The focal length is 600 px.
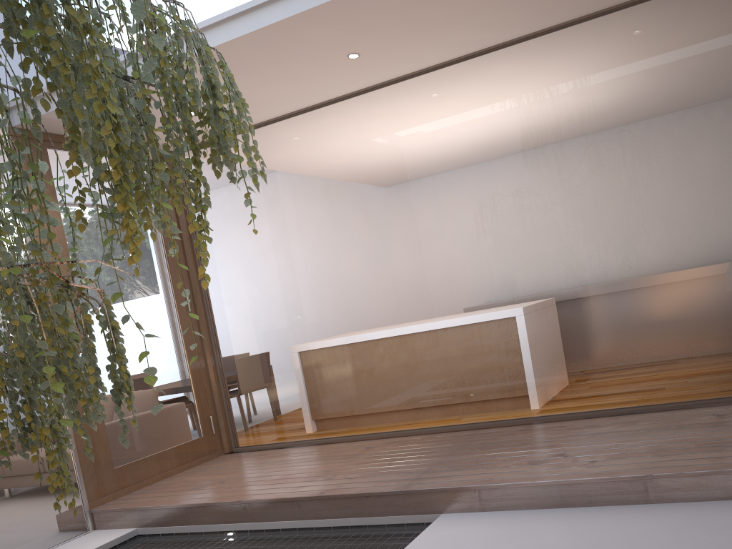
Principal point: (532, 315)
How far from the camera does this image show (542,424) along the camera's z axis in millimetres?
3927

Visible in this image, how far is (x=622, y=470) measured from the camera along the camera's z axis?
2.78 metres

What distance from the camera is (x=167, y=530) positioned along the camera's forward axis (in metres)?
3.66

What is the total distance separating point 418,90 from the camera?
4052 mm

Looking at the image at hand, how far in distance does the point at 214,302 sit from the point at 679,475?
397cm

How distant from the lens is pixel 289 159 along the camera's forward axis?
175 inches

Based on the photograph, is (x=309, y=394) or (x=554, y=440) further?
(x=309, y=394)

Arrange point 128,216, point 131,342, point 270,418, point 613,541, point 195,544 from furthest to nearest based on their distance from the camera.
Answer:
point 270,418 > point 131,342 > point 195,544 > point 613,541 > point 128,216

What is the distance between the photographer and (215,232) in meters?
4.74

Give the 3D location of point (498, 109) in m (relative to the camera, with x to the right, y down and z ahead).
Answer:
(-0.26, -1.33, 3.89)

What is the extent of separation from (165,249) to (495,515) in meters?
3.53

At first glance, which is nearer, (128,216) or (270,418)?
(128,216)

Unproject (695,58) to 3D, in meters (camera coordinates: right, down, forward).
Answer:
(0.90, -1.49, 3.48)

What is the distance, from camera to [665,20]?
350 cm

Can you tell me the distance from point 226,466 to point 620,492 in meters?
3.14

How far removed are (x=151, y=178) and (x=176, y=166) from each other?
240mm

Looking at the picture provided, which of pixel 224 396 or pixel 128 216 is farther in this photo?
pixel 224 396

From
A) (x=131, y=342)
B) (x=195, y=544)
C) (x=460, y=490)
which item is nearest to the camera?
(x=460, y=490)

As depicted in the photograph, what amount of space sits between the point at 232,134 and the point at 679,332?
2773mm

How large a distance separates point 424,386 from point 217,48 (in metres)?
2.40

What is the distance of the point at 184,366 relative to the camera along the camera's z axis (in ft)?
15.3

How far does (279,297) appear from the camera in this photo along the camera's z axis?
461cm

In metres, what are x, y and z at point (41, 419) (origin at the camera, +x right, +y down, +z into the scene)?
(-1.49, 0.31, 1.82)
